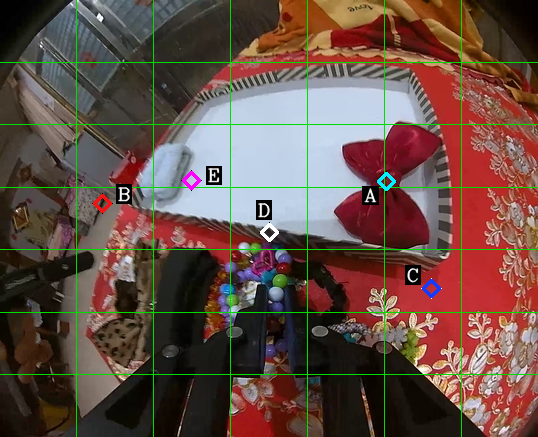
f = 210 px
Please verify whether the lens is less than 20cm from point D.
Yes.

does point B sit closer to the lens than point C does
No.

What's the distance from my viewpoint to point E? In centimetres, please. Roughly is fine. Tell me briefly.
Looks like 24cm.

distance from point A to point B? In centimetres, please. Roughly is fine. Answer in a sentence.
I'd say 365cm.

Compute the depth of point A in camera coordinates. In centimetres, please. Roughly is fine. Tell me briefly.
Around 13cm.

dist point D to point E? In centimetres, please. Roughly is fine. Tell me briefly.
16cm

